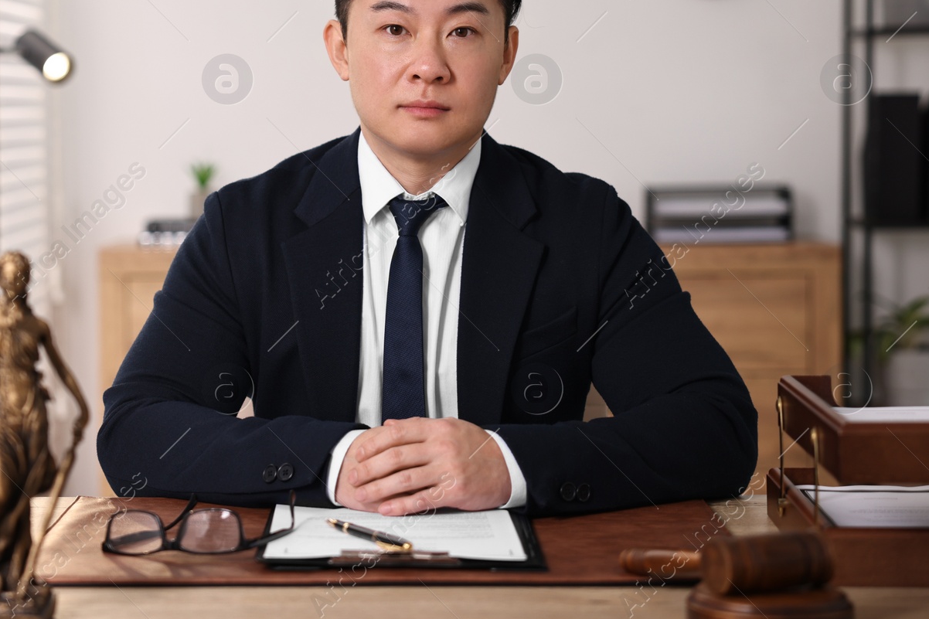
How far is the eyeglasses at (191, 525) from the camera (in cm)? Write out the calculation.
Opposite edges: (106, 531), (293, 520)
True span across the line of sight ≈ 19.5 cm
Span in pixels = √((293 - 106)² + (531 - 520)²) = 187 px
Focal length ≈ 1060 px
Depth = focal length × true span / span in pixels = 1060 × 19.5 / 187 = 110.5 cm
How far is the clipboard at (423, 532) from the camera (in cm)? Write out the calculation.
Opposite edges: (257, 550), (540, 548)
True span across the line of sight ≈ 27.5 cm
Span in pixels = √((540 - 257)² + (550 - 548)²) = 283 px
Depth = focal length × true span / span in pixels = 1060 × 27.5 / 283 = 103.0 cm
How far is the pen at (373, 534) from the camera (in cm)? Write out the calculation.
Opposite edges: (327, 522), (412, 546)
True span across the line of sight ≈ 9.0 cm
Span in pixels = √((412 - 327)² + (546 - 522)²) = 88 px
Depth = focal length × true span / span in pixels = 1060 × 9.0 / 88 = 108.4 cm
